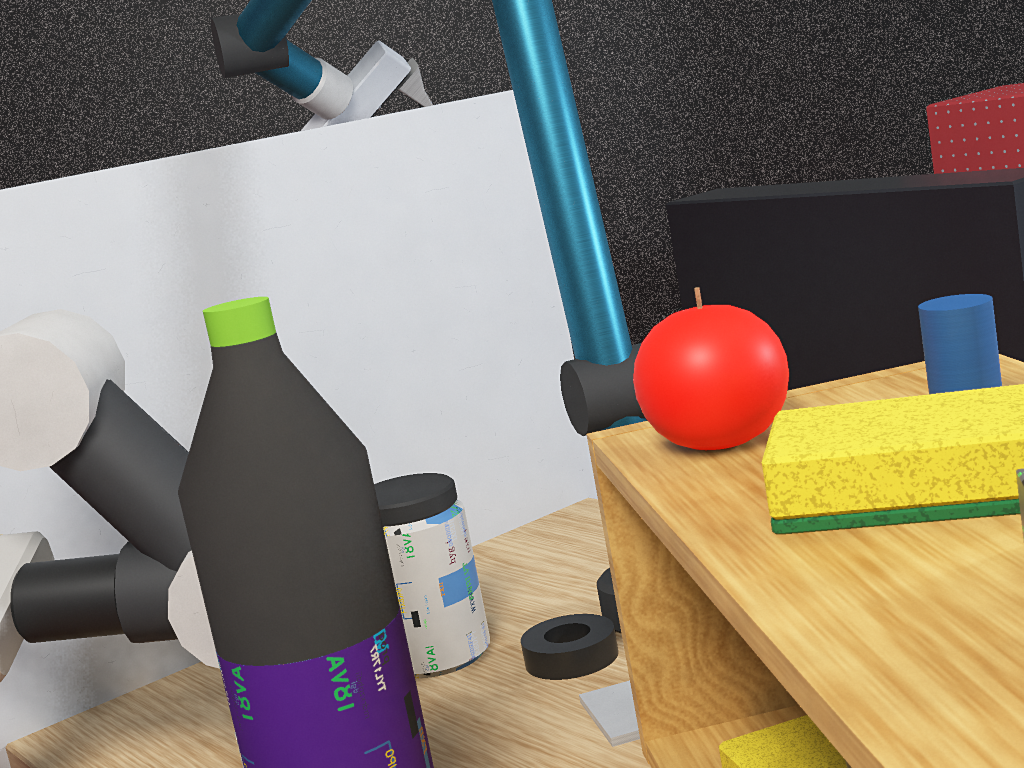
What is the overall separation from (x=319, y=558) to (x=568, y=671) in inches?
13.77

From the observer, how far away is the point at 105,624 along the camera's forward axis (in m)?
0.829

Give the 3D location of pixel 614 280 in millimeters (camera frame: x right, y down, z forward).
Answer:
(69, -70, 967)

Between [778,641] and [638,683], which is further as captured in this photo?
[638,683]

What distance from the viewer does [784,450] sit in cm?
57.3

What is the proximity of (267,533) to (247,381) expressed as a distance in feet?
0.222

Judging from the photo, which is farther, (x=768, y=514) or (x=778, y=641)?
(x=768, y=514)

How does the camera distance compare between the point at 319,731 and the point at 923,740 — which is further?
the point at 319,731

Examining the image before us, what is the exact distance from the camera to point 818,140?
3416 millimetres

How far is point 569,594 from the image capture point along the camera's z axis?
1.086 m

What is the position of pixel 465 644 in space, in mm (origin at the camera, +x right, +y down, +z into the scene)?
(-32, 178, 979)

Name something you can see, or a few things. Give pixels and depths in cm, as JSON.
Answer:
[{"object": "jar", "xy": [433, 572], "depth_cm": 96.1}, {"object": "cylinder", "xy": [960, 343], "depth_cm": 64.9}]

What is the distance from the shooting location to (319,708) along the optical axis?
25.11 inches

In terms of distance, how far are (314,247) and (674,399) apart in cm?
52.0

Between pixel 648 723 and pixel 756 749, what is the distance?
11.1cm

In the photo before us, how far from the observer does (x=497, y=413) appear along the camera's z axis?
1.248 metres

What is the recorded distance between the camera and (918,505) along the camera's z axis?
55.5 cm

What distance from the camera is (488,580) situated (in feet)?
3.769
